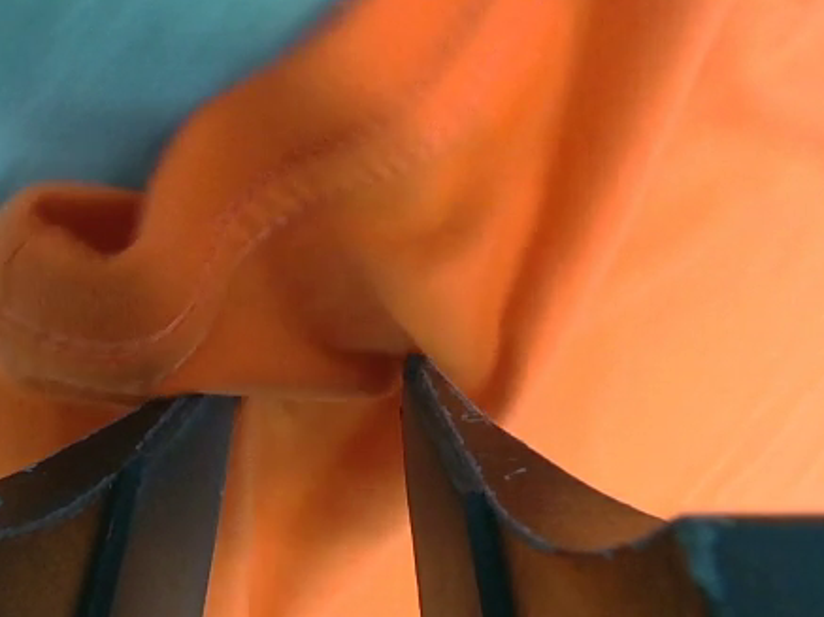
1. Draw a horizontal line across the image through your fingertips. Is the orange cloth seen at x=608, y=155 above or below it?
above
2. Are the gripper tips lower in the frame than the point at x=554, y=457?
no
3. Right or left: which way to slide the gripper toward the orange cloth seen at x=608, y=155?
right
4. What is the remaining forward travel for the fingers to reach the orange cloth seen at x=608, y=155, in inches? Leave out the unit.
1.5
